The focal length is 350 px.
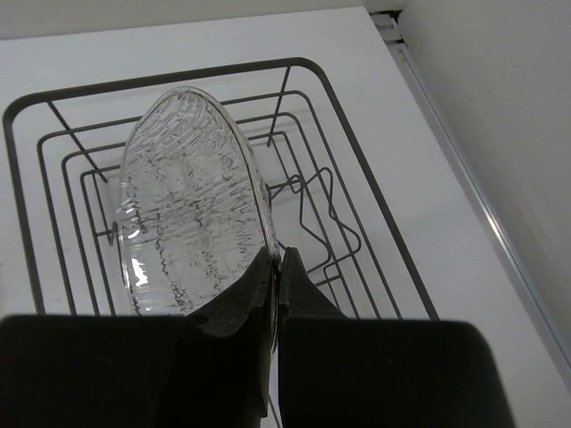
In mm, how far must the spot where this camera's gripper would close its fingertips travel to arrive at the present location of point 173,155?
96

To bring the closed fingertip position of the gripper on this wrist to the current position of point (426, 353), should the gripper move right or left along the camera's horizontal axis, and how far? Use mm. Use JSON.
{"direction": "right", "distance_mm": 18}

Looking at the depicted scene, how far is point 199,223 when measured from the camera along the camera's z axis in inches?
7.78

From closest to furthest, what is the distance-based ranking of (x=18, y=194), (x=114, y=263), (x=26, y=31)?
(x=18, y=194)
(x=114, y=263)
(x=26, y=31)

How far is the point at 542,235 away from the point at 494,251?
81 millimetres

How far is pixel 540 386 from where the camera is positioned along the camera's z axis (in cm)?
38.7

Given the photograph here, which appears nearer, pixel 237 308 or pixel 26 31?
pixel 237 308

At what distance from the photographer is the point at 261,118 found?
1.171ft

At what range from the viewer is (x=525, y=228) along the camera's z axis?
0.471m

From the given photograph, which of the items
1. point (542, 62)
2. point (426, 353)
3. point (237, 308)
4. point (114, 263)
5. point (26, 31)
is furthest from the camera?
point (542, 62)

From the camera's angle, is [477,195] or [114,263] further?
[477,195]

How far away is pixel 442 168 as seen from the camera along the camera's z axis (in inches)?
18.00

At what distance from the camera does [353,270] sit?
37.7 centimetres

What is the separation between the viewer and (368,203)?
0.413 meters

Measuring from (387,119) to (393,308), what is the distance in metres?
0.242

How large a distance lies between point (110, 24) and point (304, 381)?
0.480m

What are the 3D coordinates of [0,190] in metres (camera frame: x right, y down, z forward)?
(-0.274, -0.020, 0.323)

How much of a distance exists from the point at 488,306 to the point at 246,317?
416 millimetres

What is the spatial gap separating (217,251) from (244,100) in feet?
0.760

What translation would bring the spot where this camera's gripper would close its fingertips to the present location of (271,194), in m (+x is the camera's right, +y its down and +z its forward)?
(-0.018, -0.037, 0.236)

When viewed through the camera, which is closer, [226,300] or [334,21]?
[226,300]

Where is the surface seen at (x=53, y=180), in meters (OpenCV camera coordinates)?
(-0.234, -0.030, 0.337)

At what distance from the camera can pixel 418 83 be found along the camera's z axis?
0.525 m

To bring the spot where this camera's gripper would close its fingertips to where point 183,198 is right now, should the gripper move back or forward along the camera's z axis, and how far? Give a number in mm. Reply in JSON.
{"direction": "forward", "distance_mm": 52}

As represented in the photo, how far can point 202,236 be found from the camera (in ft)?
0.646

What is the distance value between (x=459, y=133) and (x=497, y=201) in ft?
0.373

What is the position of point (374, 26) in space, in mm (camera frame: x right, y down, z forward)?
(119, -273, 513)
